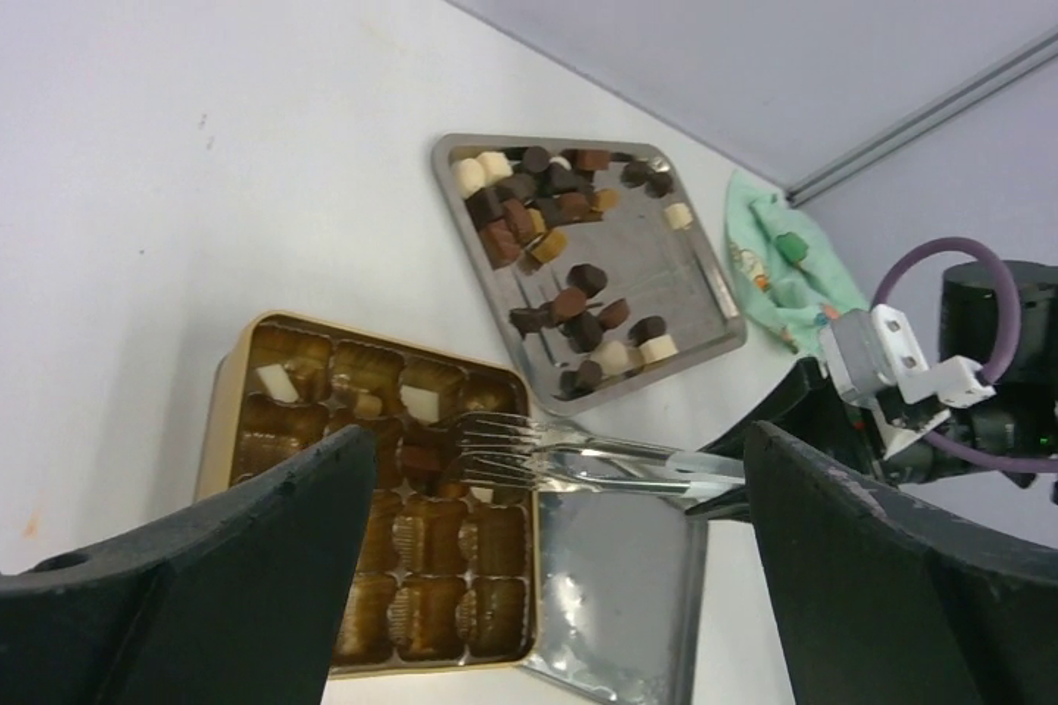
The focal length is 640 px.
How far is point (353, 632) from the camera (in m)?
0.325
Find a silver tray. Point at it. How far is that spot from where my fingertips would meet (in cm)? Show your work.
Where the fingertips would meet: at (556, 434), depth ≈ 14.9 cm
Silver tray: at (657, 260), depth ≈ 68.2 cm
Forward = object depth − fingertip depth = 68.2 − 14.9 = 53.3 cm
Right of the fingertips ≈ 10.1 cm
Down from the fingertips ≈ -12.0 cm
Total distance = √(forward² + right² + down²) = √(53.3² + 10.1² + (-12.0)²) = 55.6 cm
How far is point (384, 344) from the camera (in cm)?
37.2
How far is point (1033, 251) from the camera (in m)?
0.782
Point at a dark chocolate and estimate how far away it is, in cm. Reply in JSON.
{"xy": [613, 315], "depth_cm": 57.5}
